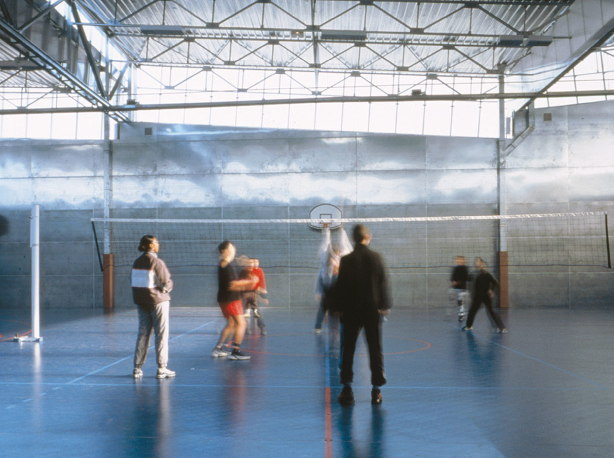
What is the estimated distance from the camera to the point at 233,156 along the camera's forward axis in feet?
63.9

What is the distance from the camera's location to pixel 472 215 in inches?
736

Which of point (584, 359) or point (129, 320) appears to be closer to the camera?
point (584, 359)

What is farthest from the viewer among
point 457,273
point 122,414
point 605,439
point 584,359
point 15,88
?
point 15,88

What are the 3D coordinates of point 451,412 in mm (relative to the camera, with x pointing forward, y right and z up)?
(5723, 1402, -1782)

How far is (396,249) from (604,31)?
28.7 ft

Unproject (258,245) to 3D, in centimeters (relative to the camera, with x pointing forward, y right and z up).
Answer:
(1899, -157, -52)

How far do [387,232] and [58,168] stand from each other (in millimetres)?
11301

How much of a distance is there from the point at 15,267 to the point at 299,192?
993 cm

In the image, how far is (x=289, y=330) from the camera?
41.8 ft

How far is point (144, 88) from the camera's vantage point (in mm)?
19716

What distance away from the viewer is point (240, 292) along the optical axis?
865cm

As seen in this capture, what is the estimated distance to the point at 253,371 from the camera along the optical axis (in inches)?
311

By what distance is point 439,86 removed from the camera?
63.8 feet

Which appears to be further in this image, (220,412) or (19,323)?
(19,323)

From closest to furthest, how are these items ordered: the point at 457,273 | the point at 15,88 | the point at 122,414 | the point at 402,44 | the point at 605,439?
the point at 605,439, the point at 122,414, the point at 457,273, the point at 402,44, the point at 15,88

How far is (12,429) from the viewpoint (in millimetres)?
5198

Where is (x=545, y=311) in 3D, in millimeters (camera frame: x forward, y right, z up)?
(17101, 6954, -2415)

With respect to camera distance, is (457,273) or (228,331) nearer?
(228,331)

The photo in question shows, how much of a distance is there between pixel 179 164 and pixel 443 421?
1580 centimetres

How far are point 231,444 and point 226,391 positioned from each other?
6.51 feet

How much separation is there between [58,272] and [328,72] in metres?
11.3

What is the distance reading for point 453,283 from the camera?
13599 mm
